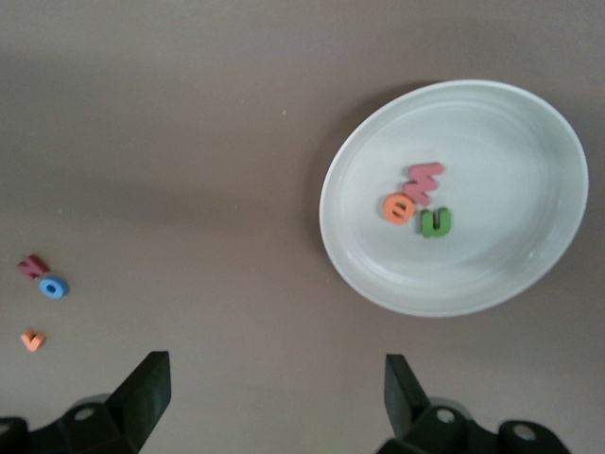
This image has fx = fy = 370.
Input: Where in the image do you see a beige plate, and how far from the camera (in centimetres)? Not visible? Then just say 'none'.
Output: column 509, row 152, 27.6 cm
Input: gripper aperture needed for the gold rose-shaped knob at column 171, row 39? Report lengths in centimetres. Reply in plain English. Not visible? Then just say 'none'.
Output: none
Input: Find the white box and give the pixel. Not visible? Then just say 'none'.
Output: none
